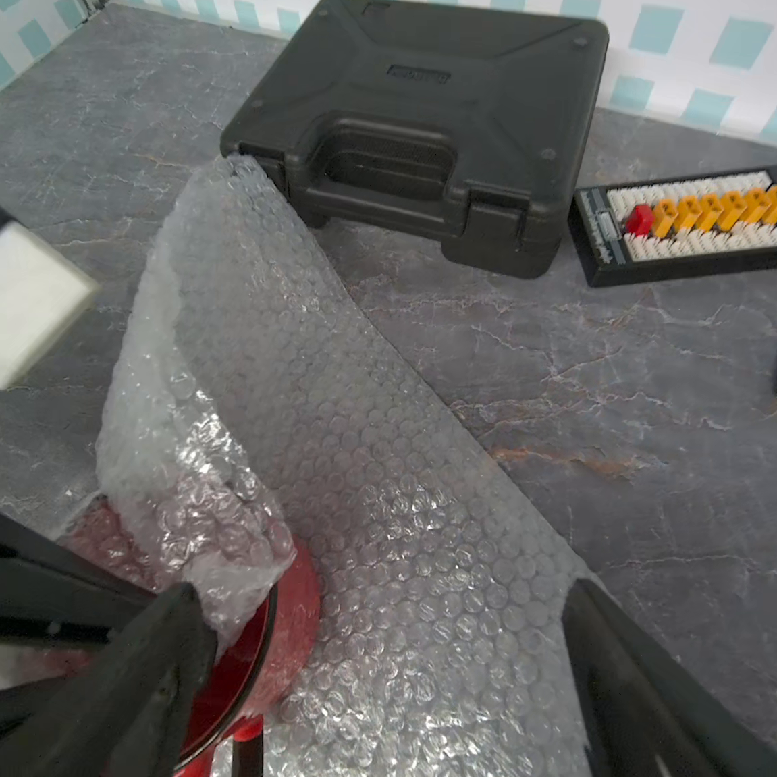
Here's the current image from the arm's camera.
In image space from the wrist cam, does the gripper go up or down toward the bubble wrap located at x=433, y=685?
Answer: Down.
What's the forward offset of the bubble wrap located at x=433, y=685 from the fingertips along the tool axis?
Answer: ~6.4cm.
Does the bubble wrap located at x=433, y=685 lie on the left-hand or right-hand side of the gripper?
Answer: Right.
